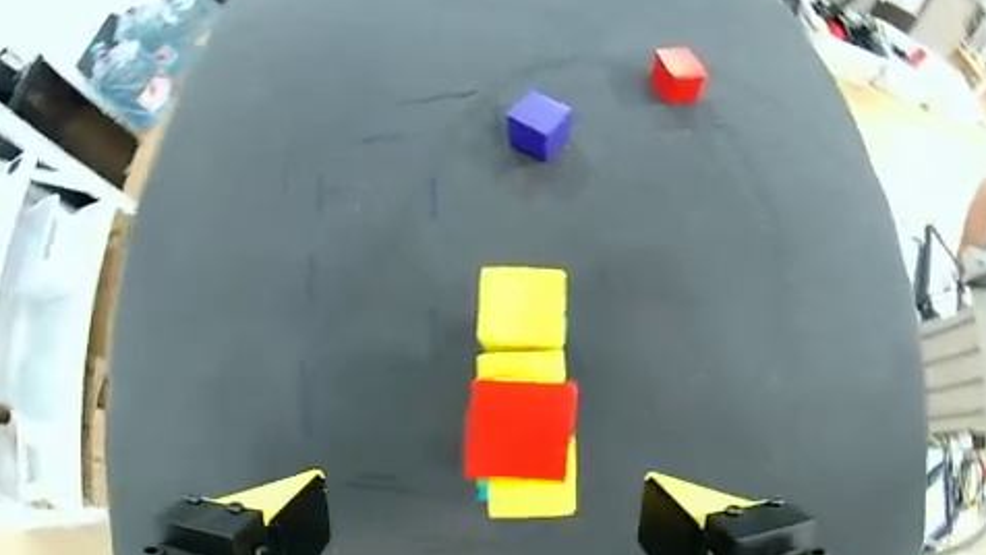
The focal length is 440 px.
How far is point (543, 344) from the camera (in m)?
0.158
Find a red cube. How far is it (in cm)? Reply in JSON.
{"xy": [676, 73], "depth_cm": 25.0}
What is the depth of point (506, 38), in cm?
30.8
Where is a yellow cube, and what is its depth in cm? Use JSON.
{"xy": [525, 299], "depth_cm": 16.3}
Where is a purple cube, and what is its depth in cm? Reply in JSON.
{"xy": [537, 119], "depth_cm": 24.9}
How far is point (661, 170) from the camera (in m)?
0.266
